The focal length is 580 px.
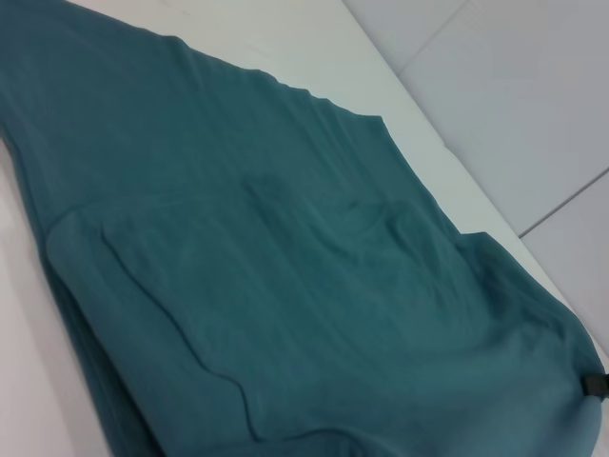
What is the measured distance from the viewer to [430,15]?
106.1cm

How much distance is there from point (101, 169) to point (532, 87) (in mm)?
814

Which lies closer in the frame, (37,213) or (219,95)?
(37,213)

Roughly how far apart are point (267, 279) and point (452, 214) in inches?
18.03

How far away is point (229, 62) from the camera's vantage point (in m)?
0.541

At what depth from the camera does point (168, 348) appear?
25.4 centimetres

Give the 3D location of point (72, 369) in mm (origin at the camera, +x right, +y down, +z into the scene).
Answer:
(-88, 54, 228)

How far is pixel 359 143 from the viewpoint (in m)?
0.605

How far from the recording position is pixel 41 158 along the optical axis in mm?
284

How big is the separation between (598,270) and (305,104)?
1.766 feet

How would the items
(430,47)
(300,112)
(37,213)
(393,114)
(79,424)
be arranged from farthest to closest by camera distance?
(430,47) > (393,114) > (300,112) > (37,213) > (79,424)

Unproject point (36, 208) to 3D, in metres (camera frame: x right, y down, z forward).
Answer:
(-0.118, -0.011, 0.263)

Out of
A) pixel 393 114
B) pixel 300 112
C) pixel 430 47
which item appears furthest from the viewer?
pixel 430 47

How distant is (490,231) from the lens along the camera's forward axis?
0.823m

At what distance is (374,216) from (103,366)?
0.320 m

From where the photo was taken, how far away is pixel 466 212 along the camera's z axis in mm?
800

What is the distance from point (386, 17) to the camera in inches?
43.96

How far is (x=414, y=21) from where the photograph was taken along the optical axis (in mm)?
1079

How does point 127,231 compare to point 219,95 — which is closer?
point 127,231

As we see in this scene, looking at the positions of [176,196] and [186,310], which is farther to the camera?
[176,196]

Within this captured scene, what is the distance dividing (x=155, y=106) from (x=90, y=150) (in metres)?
0.087

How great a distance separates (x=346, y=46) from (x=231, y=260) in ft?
2.330

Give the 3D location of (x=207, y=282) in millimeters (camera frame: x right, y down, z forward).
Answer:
(-47, 26, 302)
